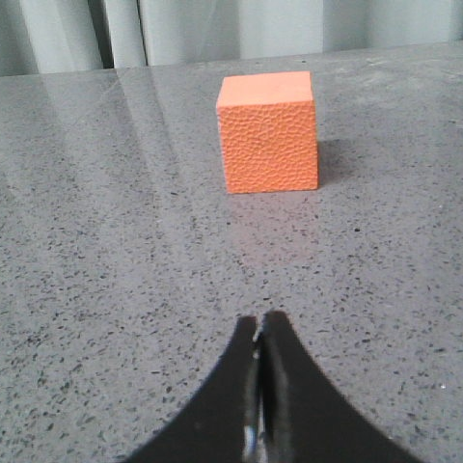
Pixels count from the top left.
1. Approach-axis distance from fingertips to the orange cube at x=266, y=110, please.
0.188 metres
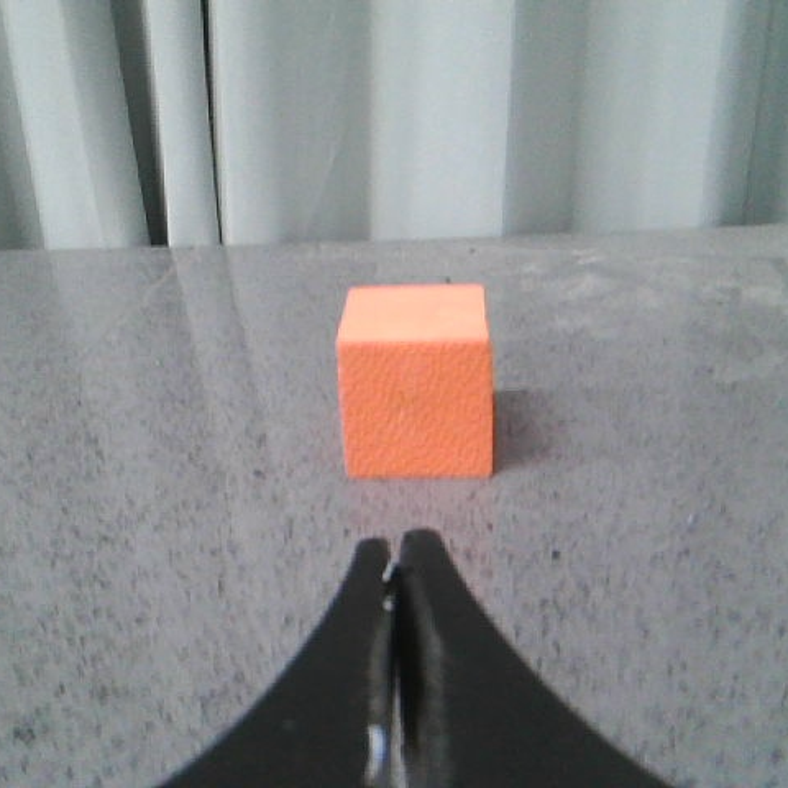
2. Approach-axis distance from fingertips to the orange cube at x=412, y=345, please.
0.189 metres
